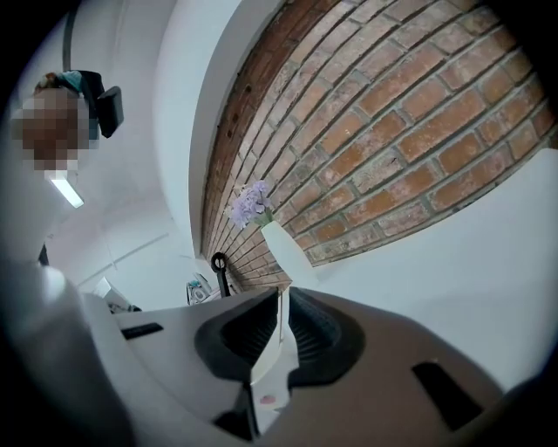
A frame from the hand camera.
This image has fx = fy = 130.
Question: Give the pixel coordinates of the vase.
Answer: 287,248

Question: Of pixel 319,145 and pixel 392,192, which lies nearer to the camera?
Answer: pixel 392,192

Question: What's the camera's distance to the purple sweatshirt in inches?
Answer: Not in view

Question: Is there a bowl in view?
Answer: No

